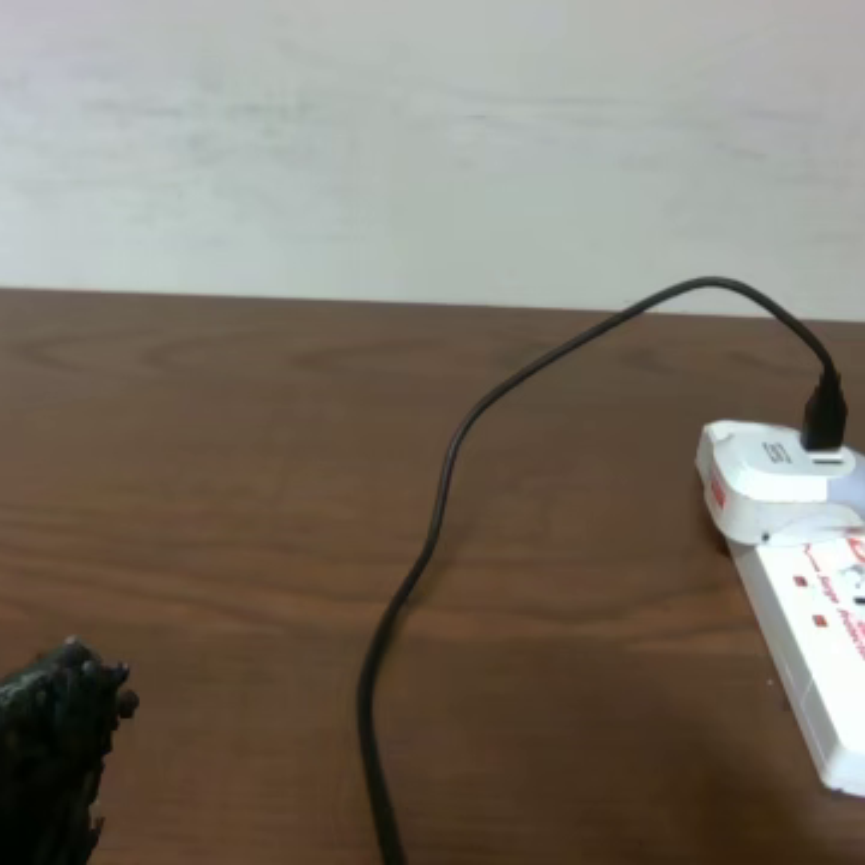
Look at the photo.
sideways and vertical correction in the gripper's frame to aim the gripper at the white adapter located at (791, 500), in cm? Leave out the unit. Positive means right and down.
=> [13.0, 9.2]
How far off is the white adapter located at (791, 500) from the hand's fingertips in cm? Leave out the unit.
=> 26.6
